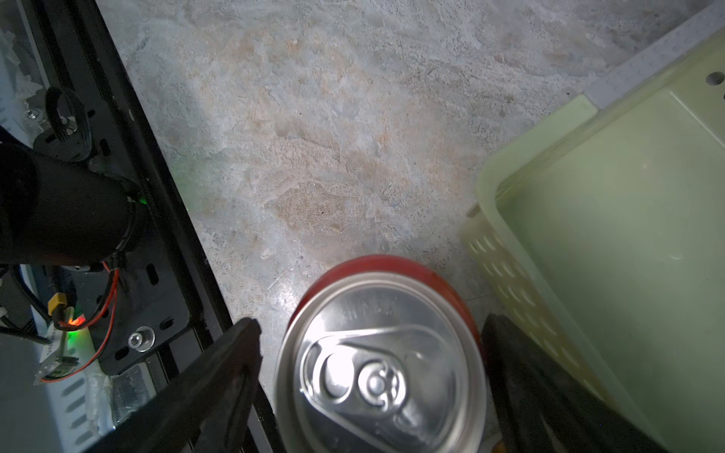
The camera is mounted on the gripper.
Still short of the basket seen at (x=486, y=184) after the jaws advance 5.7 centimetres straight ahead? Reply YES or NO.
NO.
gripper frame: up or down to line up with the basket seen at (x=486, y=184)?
up
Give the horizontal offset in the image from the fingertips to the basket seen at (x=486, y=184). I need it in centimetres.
5 right
